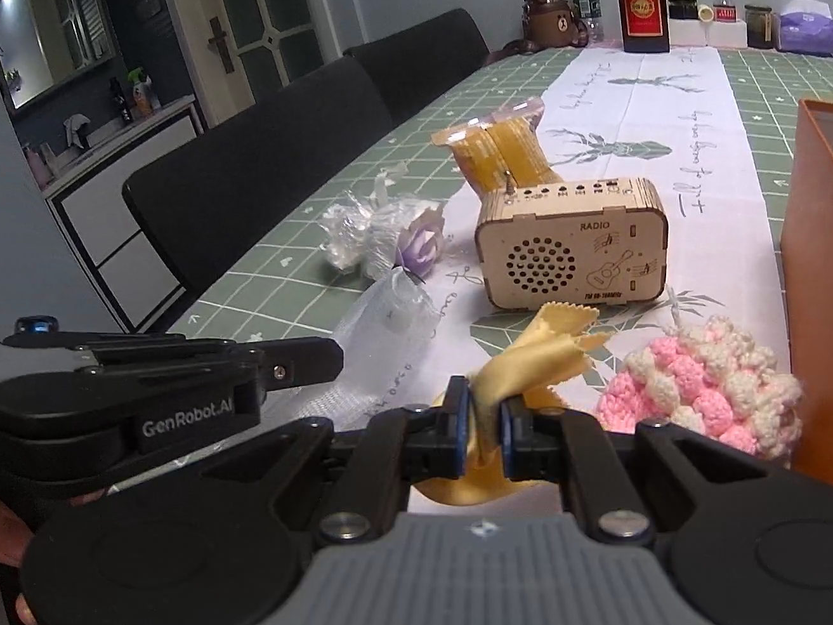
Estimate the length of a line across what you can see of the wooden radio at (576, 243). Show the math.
Real span: about 11.5 cm
Opposite edges: (476, 250), (668, 238)
Span in the image = sqrt((668 - 476)^2 + (250 - 238)^2) = 192 px
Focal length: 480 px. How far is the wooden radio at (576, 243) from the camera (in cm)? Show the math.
Distance from the camera = focal length * real span / span in the image = 480 * 11.5 / 192 = 28.8 cm
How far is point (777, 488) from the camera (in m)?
0.06
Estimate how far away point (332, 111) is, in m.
0.61
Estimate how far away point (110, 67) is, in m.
1.54
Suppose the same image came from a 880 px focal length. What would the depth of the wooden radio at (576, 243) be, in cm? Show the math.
Distance from the camera = focal length * real span / span in the image = 880 * 11.5 / 192 = 52.7 cm
